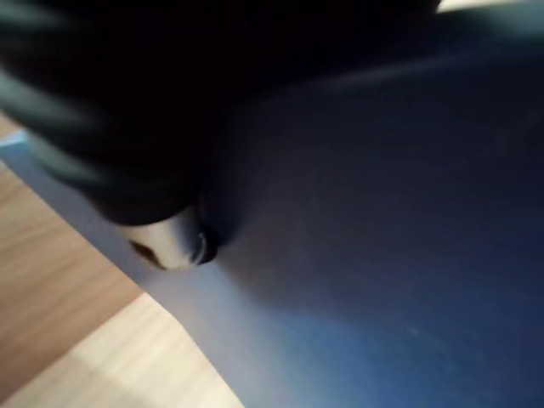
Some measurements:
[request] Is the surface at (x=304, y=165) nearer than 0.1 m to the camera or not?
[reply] Yes
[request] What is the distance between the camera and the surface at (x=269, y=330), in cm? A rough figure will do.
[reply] The surface at (x=269, y=330) sits about 13 cm away.
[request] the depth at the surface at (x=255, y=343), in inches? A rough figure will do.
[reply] Depth: 6 in.
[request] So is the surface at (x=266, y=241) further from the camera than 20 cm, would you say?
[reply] No
